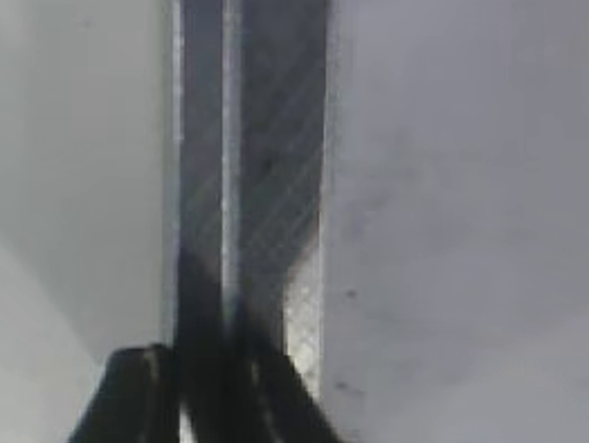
What depth does the camera see the spot at pixel (x=277, y=43) at? Measure in mm. A rough figure will do. Say it as you would aloud. -> one hundred fifteen millimetres
Estimate depth: the spot at pixel (x=527, y=306). Measure in mm. A rough figure will do. Say it as you would aloud. -> one hundred forty-one millimetres
What distance is the spot at pixel (x=403, y=230) from the camera at? Measure in mm. A rough figure will do. Say it as you would aloud. -> one hundred thirty-five millimetres
depth from camera for the spot at pixel (x=324, y=248)
Measure in mm. A rough figure will do. Say it as you would aloud. -> one hundred thirty-one millimetres
Looking at this photo, what's the depth of the spot at pixel (x=23, y=268)? Measure in mm. A rough figure will do. Say it as you would aloud. -> one hundred twenty-nine millimetres
Guess how far the spot at pixel (x=468, y=300) is from the lens. Measure in mm. A rough figure will do. Say it as you would aloud. -> one hundred thirty-nine millimetres
Distance of the spot at pixel (x=572, y=320) from the lens? Measure in mm. A rough figure will do. Say it as you would aloud. -> one hundred forty-two millimetres
